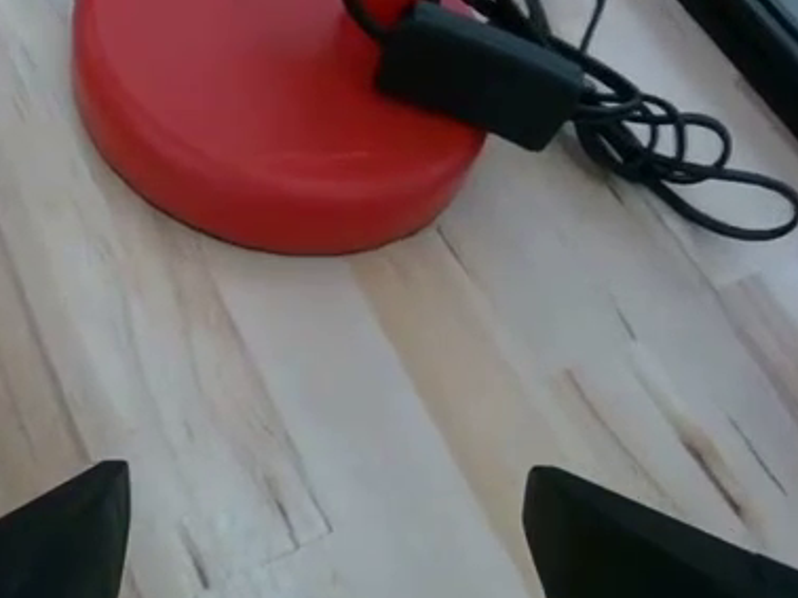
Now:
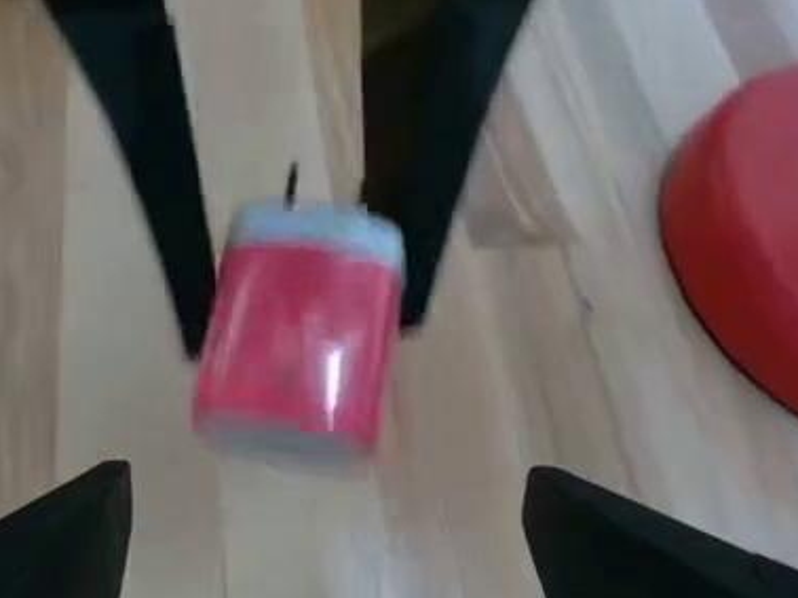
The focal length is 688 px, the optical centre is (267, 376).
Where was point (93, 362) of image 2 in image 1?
out of view
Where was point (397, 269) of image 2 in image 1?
moved
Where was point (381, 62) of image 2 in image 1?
moved
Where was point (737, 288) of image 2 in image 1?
[118, 126]
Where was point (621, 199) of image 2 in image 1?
[31, 68]
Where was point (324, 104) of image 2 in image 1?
out of view
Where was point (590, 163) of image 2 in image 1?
out of view
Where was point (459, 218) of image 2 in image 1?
out of view
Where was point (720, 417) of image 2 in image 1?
[137, 257]
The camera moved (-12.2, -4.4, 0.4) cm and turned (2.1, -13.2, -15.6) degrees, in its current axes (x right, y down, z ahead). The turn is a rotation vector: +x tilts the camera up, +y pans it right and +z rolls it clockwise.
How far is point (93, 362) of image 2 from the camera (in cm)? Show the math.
Match in image 1: out of view, so can't triangulate
Estimated depth ≈ 19.7 cm
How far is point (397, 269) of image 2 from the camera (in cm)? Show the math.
Match in image 1: it moved, so can't triangulate
Estimated depth ≈ 10.8 cm
